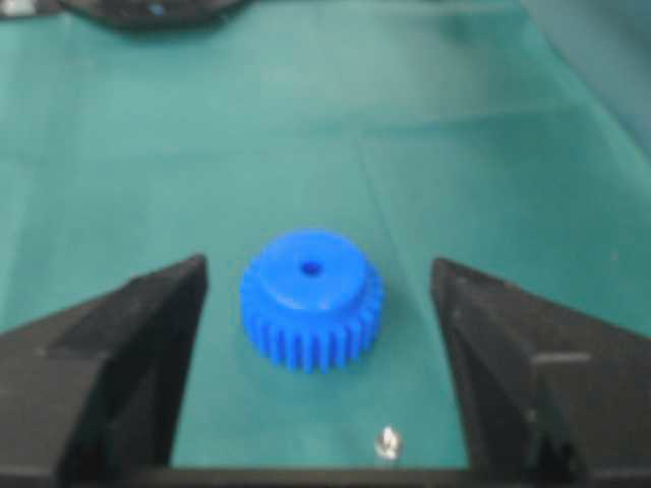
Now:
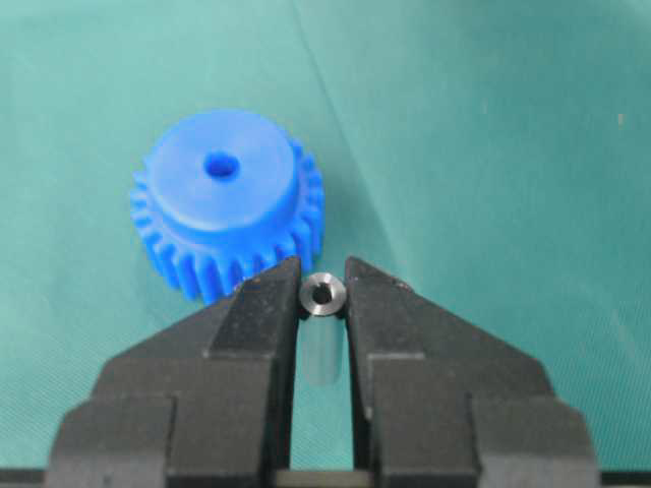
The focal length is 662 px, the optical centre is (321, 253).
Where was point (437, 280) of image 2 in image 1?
hidden
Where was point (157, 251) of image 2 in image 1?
[257, 325]
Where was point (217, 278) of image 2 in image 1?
[301, 347]
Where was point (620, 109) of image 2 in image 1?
[615, 254]
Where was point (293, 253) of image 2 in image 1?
[358, 336]
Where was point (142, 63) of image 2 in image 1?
[247, 193]
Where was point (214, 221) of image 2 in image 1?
[304, 303]
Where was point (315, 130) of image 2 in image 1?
[376, 251]
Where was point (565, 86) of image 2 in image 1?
[572, 234]
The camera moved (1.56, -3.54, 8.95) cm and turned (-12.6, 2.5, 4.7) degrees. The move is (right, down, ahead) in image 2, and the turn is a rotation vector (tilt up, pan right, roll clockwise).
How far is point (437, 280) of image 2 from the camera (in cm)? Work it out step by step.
Same point in image 1: hidden, so can't triangulate
Estimated depth ≈ 28.2 cm
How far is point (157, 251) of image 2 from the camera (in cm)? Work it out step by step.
Same point in image 1: (257, 325)
Lens distortion: small
With the camera's turn undone = (257, 325) rotated by (12.6, -2.5, -4.7) degrees = (228, 185)
Parallax in x = 228 - 157 = 71 px
Pixels from centre = 228 - 321 = -93 px
Depth = (focal length × move right - pixels from centre × move ahead) / parallax = (662 × 1.56 - (-93) × 8.95) / 71 = (1032.72 - (-832.35)) / 71 = 1865.07 / 71 = 26.3 cm
